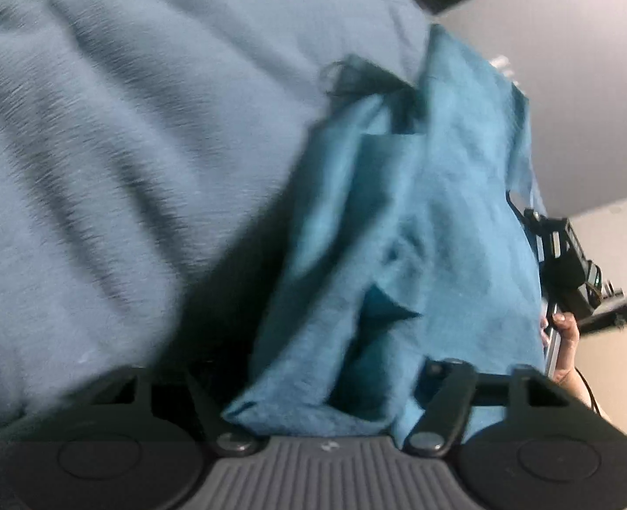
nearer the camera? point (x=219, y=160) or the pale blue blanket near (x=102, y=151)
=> the pale blue blanket near (x=102, y=151)
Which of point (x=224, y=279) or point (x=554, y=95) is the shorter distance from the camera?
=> point (x=224, y=279)
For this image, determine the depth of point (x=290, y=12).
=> roughly 0.205 m
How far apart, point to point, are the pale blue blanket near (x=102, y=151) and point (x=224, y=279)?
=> roughly 0.067 m
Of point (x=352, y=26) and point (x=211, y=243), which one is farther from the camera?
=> point (x=352, y=26)
